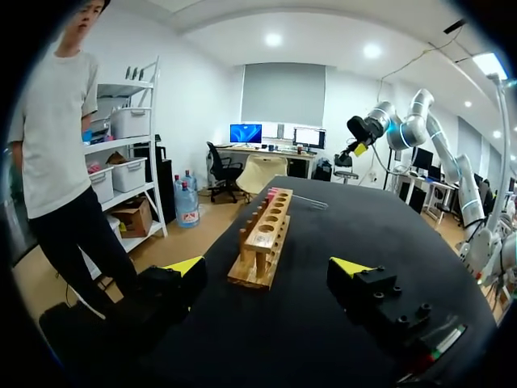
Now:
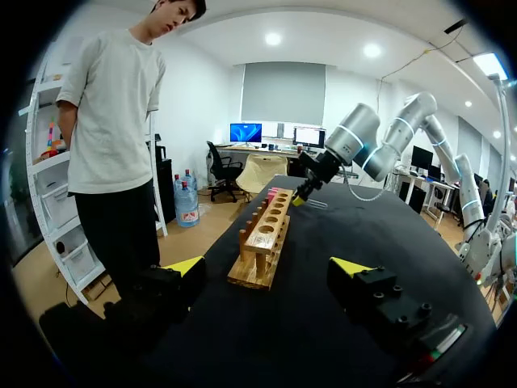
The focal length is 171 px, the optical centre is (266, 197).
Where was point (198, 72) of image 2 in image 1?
[198, 73]
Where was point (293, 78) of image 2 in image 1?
[293, 78]
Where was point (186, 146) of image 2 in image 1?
[186, 147]
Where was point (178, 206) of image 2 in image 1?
[178, 207]
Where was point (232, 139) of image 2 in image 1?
[232, 140]
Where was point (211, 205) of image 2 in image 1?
[211, 206]
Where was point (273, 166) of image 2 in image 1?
[273, 166]
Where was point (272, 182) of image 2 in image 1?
[272, 182]
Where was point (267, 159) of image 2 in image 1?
[267, 160]
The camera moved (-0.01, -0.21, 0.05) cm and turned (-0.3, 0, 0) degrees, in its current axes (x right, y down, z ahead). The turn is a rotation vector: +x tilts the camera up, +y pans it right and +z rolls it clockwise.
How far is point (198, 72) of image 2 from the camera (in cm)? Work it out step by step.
Match in image 1: (198, 73)
Lens distortion: too large to triangulate
Depth by eye ~ 190.5 cm
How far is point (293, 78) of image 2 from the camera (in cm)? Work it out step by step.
Match in image 1: (293, 78)
Lens distortion: too large to triangulate
Depth by eye ~ 248.0 cm
